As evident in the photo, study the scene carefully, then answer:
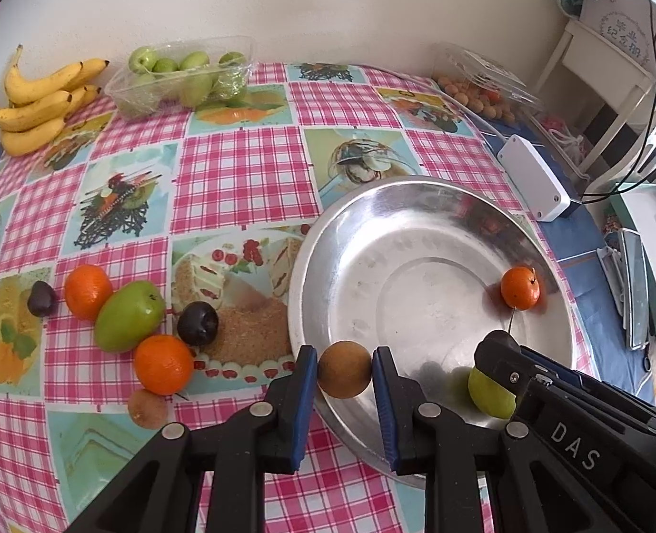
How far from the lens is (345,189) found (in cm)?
25.7

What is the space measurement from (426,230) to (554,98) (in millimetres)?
578

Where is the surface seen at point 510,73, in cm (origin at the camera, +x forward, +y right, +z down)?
(36.4, 32.2, -35.5)

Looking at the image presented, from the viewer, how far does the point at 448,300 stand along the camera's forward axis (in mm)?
217

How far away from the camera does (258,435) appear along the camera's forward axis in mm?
71

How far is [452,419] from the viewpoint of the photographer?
0.234ft

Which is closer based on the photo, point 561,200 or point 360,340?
point 360,340

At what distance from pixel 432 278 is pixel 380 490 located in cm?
16.5

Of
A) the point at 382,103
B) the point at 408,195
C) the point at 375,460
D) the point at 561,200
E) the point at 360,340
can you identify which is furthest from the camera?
the point at 382,103

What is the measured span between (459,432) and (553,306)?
214 millimetres

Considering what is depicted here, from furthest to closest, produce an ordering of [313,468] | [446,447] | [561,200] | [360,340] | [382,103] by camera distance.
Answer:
[382,103], [561,200], [360,340], [313,468], [446,447]

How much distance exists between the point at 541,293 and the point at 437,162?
0.181m

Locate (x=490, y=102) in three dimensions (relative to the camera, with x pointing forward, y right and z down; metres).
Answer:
(0.418, 0.296, -0.309)

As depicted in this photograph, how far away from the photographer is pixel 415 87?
0.401 meters

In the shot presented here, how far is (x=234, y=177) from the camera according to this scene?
246 millimetres

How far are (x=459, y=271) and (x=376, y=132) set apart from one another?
0.601 feet

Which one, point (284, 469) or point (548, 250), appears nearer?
point (284, 469)

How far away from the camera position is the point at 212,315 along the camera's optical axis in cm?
17.0

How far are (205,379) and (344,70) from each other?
452mm

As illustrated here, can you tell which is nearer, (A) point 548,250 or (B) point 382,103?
(A) point 548,250

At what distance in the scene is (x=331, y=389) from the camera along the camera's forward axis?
0.123 meters

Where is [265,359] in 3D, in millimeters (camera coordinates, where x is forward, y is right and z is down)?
(177, -40, 59)

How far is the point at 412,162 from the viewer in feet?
0.959
